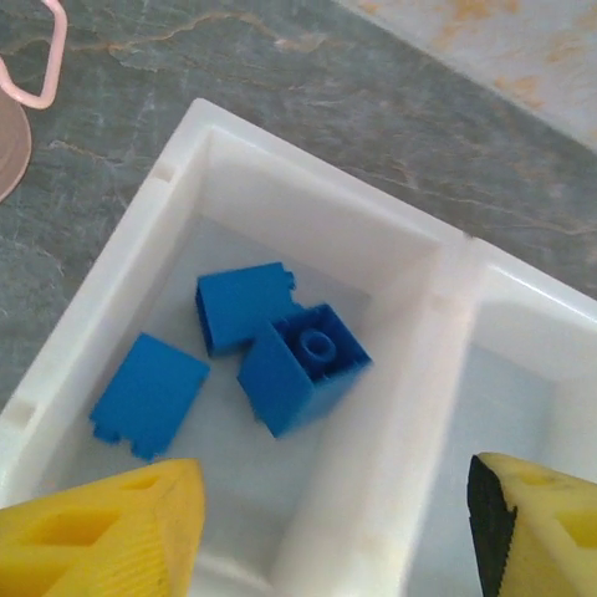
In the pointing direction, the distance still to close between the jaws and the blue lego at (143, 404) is 8 cm.
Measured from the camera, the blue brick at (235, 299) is 21 cm away.
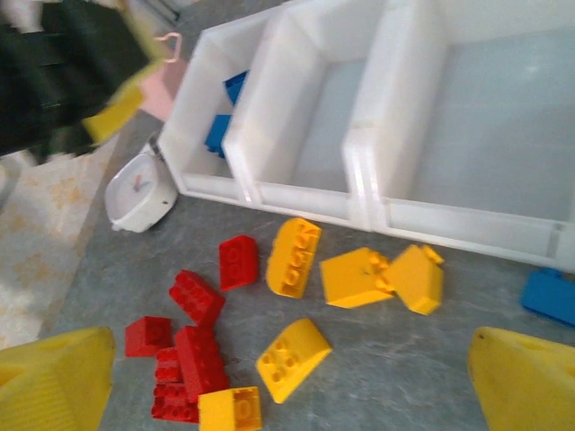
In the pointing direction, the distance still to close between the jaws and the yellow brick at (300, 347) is 13 cm.
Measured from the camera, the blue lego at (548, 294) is 18 cm away.
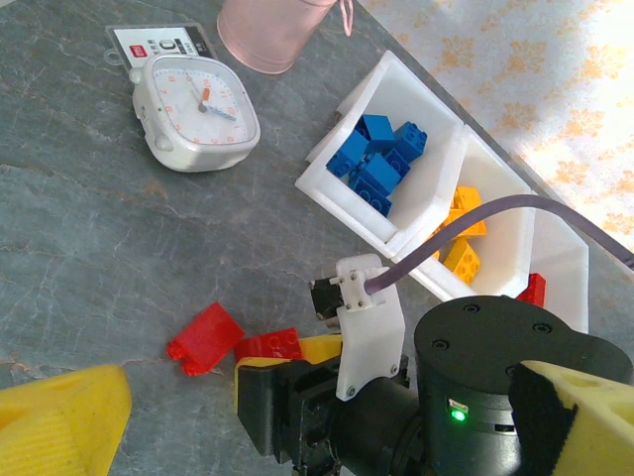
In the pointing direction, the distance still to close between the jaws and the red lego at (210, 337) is 14 cm.
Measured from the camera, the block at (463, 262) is 43 cm away.
